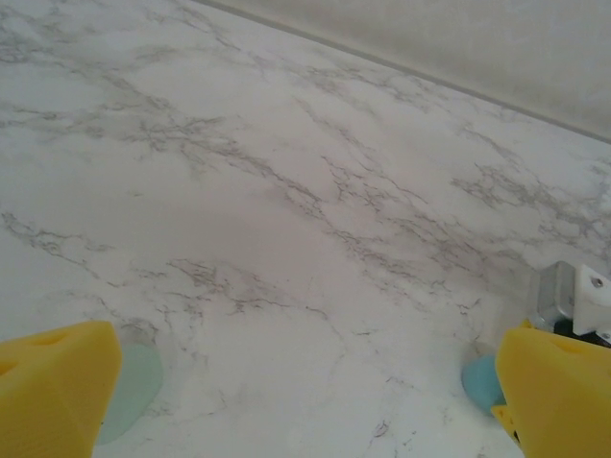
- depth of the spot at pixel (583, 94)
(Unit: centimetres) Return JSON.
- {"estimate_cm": 54.2}
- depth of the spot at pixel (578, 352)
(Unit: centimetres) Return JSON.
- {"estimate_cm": 7.5}
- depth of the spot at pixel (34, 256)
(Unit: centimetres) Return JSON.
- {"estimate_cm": 26.3}
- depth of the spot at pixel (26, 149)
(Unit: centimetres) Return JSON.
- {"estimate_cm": 29.8}
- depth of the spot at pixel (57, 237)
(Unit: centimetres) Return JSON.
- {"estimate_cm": 27.3}
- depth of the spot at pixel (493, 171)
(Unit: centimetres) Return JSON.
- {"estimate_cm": 45.4}
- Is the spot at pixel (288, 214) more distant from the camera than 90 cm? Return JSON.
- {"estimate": false}
